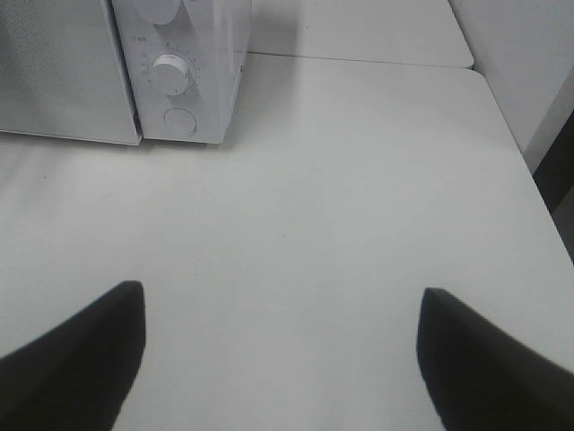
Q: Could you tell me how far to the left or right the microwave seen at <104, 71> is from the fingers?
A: left by 17.8 cm
